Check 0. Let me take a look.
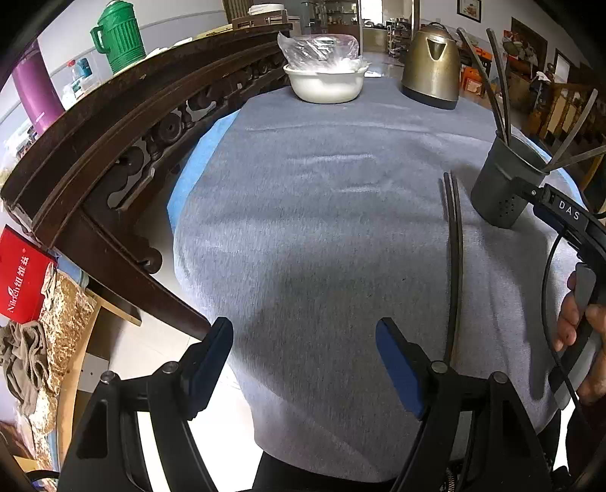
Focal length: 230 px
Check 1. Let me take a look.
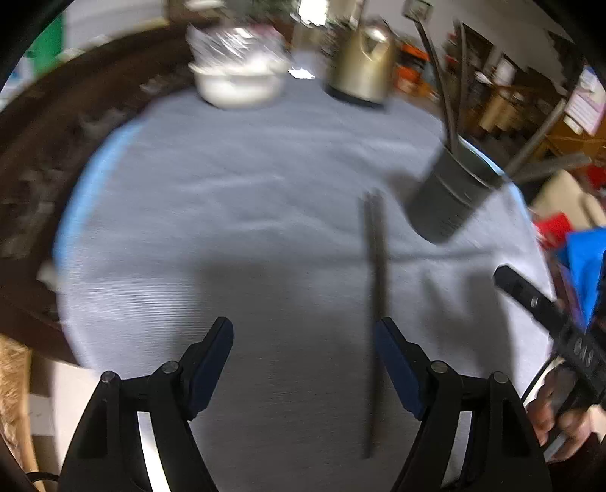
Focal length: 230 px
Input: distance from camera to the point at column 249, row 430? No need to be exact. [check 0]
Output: 24 inches.
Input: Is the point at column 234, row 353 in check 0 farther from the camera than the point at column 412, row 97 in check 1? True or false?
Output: False.
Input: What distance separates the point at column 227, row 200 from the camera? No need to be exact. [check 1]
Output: 9 inches.
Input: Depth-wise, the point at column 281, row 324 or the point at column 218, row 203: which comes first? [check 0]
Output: The point at column 281, row 324.
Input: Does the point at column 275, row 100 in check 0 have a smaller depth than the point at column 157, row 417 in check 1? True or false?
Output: False.
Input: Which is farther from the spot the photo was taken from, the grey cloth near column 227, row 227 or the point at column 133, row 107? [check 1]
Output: The point at column 133, row 107.
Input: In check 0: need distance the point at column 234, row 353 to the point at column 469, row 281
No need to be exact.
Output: 9 inches.
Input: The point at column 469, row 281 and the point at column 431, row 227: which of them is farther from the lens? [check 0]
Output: The point at column 431, row 227.
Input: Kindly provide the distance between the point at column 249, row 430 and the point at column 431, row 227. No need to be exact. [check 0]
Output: 31 inches.
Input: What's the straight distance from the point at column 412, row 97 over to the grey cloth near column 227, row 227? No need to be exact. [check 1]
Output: 159 inches.
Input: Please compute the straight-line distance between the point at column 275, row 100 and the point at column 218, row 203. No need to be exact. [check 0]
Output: 13 inches.
